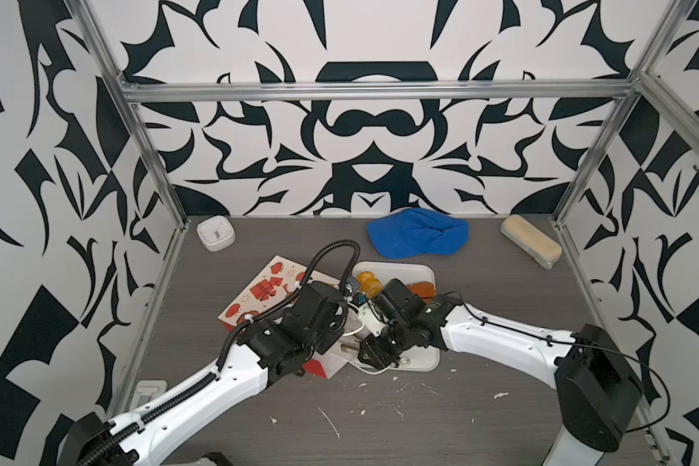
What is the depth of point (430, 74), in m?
0.945
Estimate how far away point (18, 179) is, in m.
0.677
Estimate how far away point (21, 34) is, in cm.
68.9
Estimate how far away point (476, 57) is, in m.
0.909
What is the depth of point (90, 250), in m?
0.866
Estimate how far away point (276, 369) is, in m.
0.549
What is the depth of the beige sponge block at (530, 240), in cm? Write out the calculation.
Endpoints: (502, 219), (558, 260)
Real span ~ 18.9 cm
Span in pixels = sqrt((558 - 502)**2 + (260 - 219)**2) = 69 px
Focal length ~ 400 px
Distance = focal length * real span / span in pixels = 400 * 18.9 / 69 = 109.6 cm
